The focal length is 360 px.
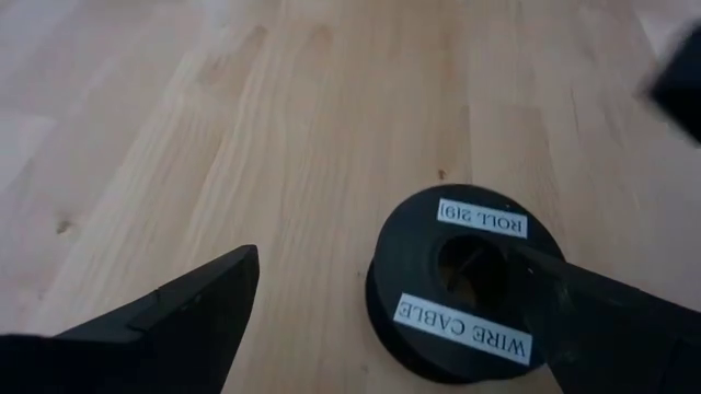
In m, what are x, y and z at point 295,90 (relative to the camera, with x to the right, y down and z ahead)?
(-0.033, -0.062, 0.201)

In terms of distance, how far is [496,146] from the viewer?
0.189 m

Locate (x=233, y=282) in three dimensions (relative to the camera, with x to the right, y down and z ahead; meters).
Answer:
(-0.030, 0.021, 0.088)

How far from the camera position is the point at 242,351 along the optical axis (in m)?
0.131

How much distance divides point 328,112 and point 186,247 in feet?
0.325

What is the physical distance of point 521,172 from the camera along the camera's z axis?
0.593 ft

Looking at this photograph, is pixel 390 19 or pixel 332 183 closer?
pixel 332 183

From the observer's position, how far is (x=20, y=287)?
13.8cm

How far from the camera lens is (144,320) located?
2.43 inches

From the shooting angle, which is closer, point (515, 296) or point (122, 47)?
point (515, 296)

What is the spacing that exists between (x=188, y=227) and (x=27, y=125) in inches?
4.28

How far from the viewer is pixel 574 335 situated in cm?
8.0

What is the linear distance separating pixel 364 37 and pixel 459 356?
0.649 feet

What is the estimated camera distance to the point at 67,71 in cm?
19.9

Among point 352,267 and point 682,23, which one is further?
point 682,23

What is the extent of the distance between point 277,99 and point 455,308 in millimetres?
146

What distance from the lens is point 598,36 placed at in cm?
24.3
